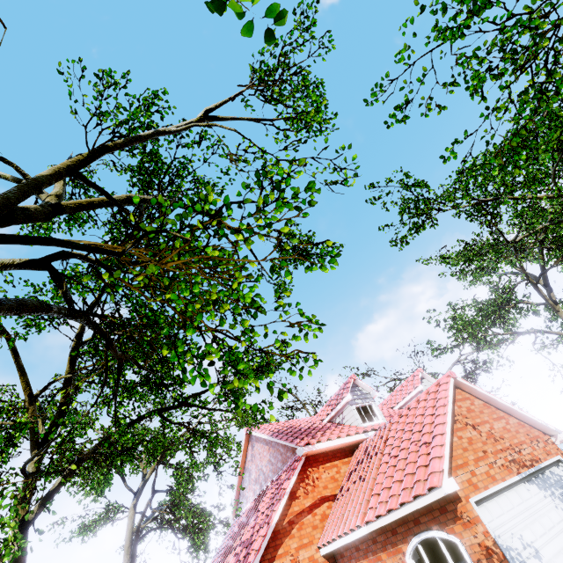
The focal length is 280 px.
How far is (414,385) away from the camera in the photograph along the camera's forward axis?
1828 cm

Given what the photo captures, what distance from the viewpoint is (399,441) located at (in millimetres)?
9703

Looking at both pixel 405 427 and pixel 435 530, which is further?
pixel 405 427

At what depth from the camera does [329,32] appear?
9.05 metres

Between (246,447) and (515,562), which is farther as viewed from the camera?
(246,447)

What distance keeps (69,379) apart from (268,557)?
385 inches

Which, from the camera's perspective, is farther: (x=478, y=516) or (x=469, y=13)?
(x=478, y=516)

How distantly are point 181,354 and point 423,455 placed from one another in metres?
7.38

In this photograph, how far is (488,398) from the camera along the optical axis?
384 inches

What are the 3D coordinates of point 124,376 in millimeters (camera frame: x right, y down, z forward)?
(-5504, 3346, 9867)

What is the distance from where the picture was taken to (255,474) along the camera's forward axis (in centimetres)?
1602

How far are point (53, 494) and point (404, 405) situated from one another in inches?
731

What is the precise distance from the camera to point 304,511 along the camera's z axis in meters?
10.6

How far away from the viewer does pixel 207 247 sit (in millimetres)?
4637

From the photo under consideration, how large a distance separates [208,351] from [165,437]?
13.4 m

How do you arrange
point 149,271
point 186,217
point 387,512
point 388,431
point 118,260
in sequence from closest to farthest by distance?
point 149,271
point 186,217
point 118,260
point 387,512
point 388,431

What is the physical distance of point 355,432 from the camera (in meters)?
13.2

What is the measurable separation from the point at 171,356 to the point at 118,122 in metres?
8.08

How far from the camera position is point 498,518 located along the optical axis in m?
6.75

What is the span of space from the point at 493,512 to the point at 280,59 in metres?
13.7

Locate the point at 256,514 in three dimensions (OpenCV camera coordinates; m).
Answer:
(-1.12, 10.39, 12.57)

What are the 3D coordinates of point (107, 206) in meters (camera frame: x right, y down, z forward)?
(-4.68, -2.03, 7.59)

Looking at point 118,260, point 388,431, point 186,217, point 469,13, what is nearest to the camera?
point 186,217
